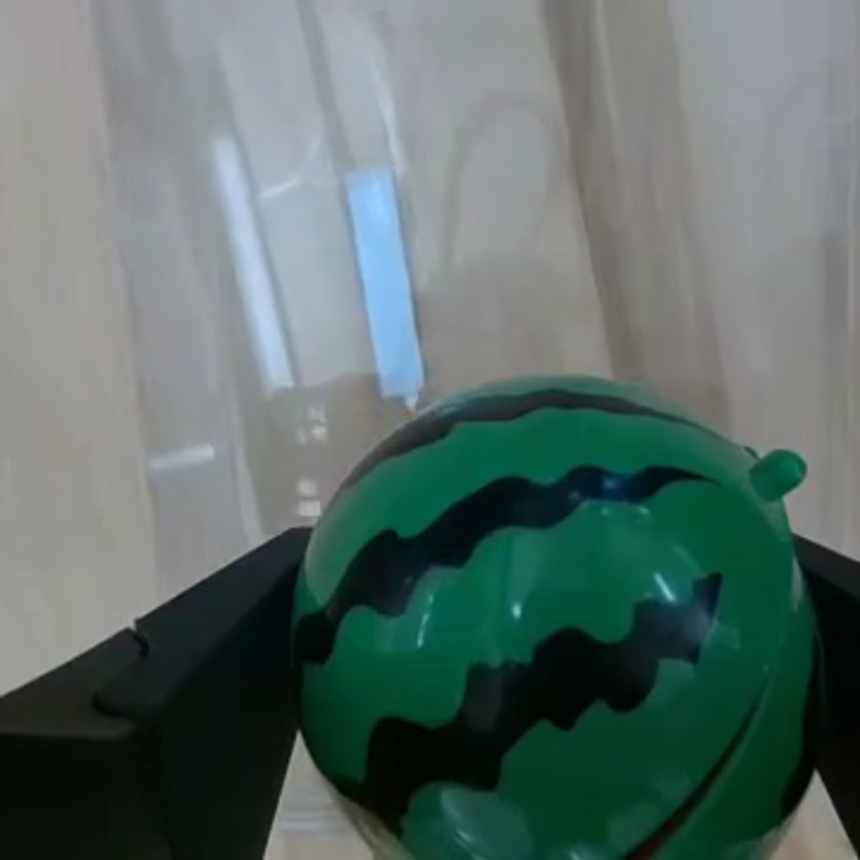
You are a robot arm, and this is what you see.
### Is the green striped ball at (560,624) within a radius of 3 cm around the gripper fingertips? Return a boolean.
false

